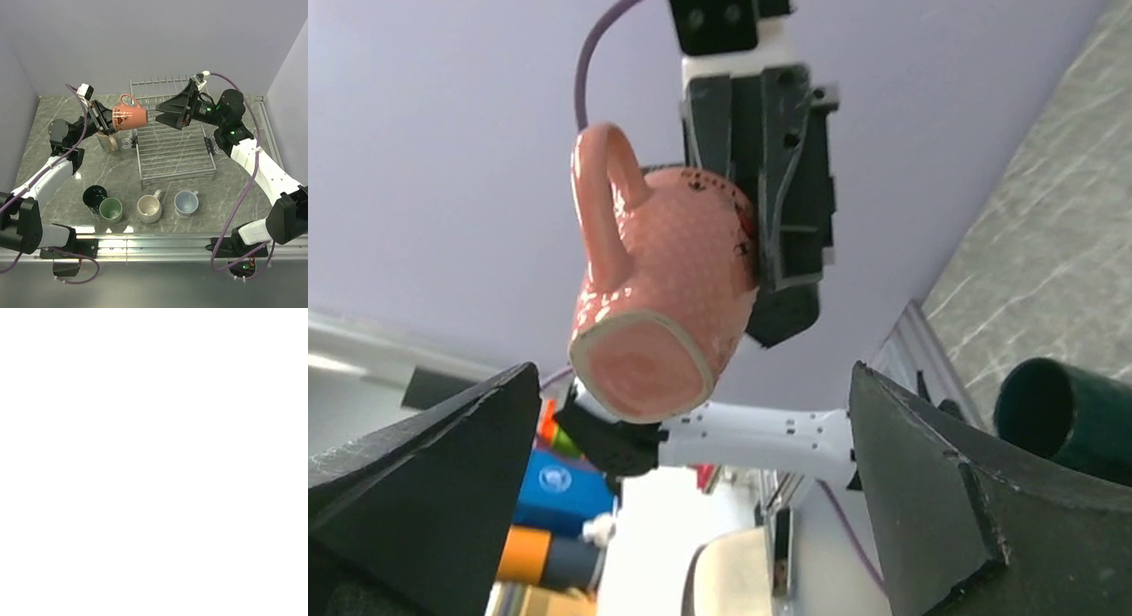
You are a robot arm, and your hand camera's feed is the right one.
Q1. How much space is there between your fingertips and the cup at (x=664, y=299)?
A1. 4 cm

